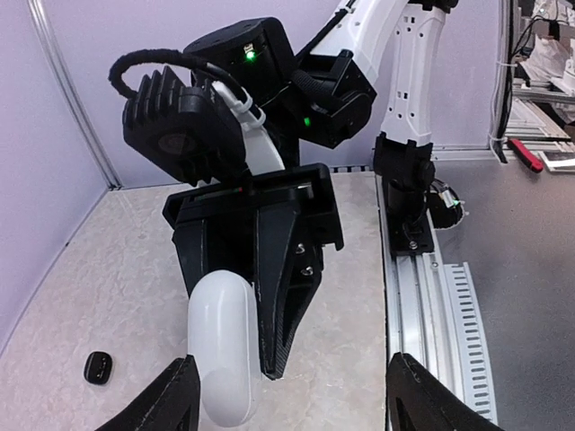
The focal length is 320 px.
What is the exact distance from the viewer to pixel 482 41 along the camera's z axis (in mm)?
479

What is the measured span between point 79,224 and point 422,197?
0.813 m

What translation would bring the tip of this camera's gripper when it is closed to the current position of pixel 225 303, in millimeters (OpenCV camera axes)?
(-25, -18, 18)

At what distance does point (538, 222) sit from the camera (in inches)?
17.25

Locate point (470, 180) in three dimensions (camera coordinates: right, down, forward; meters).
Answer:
(0.357, -0.069, 0.552)

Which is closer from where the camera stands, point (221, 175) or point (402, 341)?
point (221, 175)

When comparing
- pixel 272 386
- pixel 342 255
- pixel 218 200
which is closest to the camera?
pixel 218 200

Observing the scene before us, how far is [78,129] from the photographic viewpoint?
71.7cm

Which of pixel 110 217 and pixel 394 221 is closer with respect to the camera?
pixel 394 221

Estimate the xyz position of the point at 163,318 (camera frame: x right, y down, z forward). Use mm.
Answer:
(-194, 158, 449)

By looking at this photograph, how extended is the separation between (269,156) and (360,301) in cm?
30.9

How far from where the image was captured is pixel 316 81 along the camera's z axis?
0.218 m

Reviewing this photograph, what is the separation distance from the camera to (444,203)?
522 mm

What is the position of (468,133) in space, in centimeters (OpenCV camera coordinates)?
(40.5, -18.6, 61.9)

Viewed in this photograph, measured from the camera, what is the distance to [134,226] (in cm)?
64.2

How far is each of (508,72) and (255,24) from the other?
0.577 m

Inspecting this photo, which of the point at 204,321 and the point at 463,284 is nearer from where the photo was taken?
the point at 204,321

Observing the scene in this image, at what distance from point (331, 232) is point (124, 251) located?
542 millimetres

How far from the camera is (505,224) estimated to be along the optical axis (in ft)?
1.488

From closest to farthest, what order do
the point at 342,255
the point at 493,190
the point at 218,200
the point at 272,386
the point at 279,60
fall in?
the point at 218,200, the point at 279,60, the point at 272,386, the point at 342,255, the point at 493,190

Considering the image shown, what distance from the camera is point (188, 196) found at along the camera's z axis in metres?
0.179

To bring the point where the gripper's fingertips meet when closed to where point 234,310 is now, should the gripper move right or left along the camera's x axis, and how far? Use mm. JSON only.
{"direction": "left", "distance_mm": 21}

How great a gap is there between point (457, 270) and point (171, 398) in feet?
1.449

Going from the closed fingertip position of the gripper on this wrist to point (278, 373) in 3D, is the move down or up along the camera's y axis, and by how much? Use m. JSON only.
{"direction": "down", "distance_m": 0.018}

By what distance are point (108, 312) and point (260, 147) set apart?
474 millimetres

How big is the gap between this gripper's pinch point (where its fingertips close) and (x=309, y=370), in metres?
0.296

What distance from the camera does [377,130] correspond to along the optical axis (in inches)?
25.67
